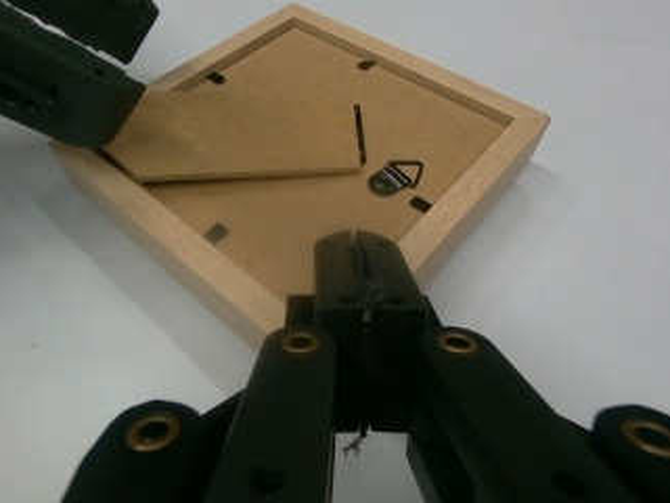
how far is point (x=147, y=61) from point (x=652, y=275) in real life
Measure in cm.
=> 23.6 centimetres.
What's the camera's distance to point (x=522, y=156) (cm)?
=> 15.3 centimetres.
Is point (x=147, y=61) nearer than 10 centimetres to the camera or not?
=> No.
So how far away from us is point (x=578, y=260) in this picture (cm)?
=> 16.0 centimetres.
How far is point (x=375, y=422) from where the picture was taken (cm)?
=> 7.6 centimetres.
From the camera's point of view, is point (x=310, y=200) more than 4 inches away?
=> Yes.
